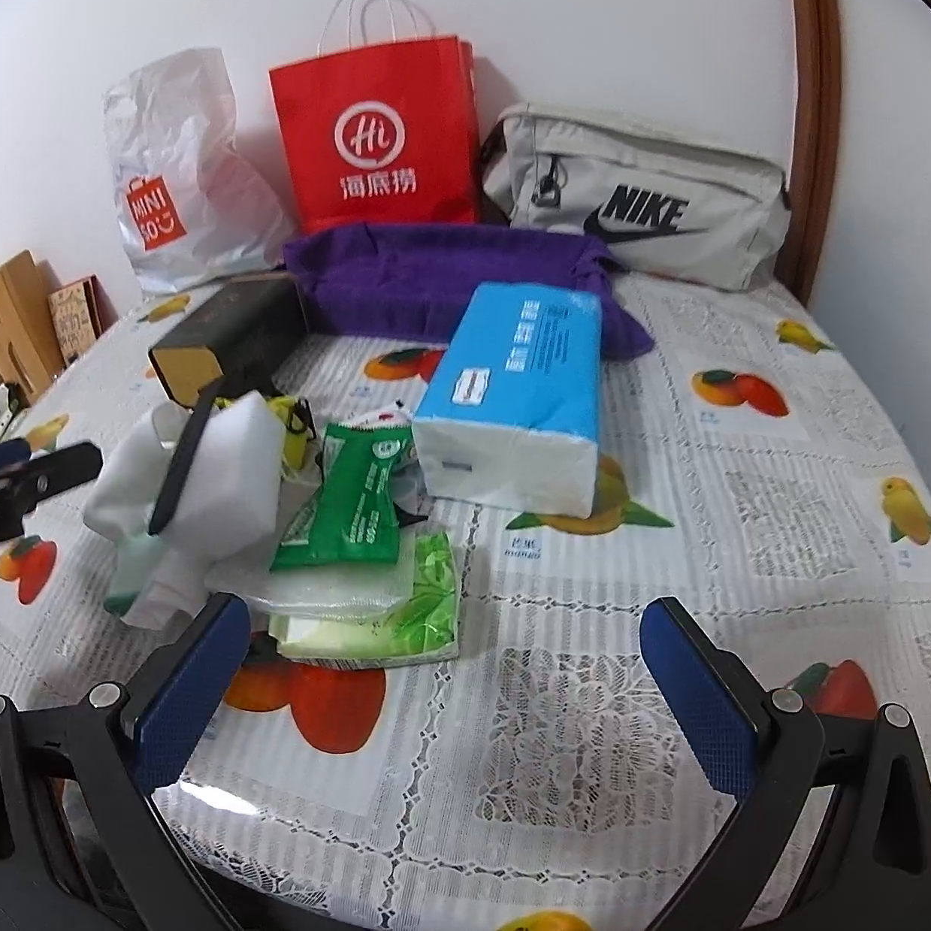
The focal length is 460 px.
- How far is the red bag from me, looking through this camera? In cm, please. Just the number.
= 42.7
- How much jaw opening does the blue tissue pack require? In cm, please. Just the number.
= 8.4
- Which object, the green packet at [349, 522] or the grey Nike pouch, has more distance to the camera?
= grey Nike pouch
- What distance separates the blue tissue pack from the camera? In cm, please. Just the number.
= 20.9
